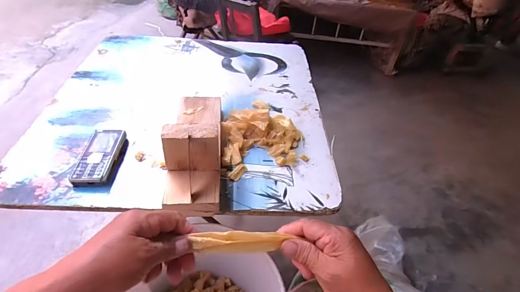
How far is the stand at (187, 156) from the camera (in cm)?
51.0
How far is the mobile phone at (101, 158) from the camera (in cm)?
51.9
